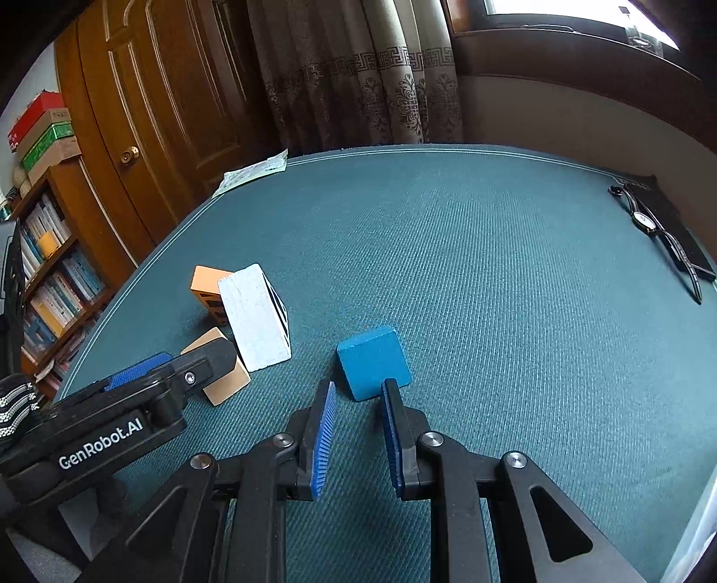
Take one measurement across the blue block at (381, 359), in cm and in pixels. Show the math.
Physical size ≈ 2.9 cm
Endpoints: (344, 373), (403, 352)
Apparent size = √((403 − 344)² + (373 − 352)²) = 63 px
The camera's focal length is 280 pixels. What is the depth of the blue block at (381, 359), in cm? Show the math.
Depth = focal length × physical size / apparent size = 280 × 2.9 / 63 = 12.9 cm
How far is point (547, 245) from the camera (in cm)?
17.1
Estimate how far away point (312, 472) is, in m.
0.065
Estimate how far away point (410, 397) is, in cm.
12.6
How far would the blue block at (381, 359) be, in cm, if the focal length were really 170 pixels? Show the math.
Depth = focal length × physical size / apparent size = 170 × 2.9 / 63 = 7.8 cm
